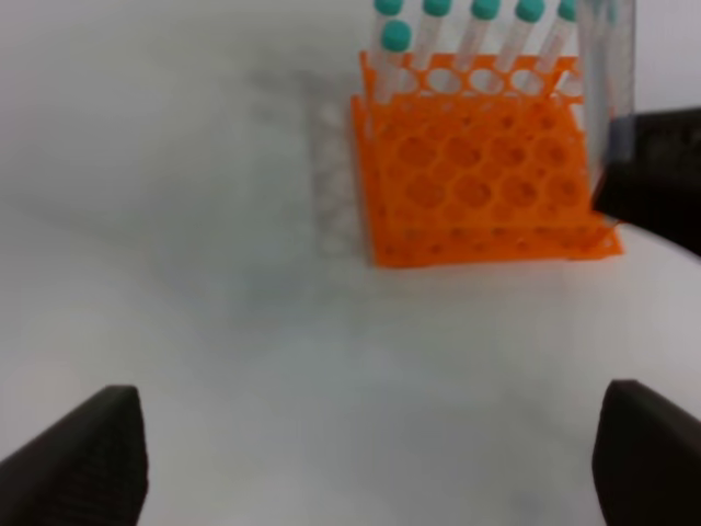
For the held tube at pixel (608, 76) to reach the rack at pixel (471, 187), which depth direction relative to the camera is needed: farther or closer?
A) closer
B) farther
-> B
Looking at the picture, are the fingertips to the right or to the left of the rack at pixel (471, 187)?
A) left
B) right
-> A
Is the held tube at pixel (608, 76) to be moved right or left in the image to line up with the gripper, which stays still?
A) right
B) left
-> B
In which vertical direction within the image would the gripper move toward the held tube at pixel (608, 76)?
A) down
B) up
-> B
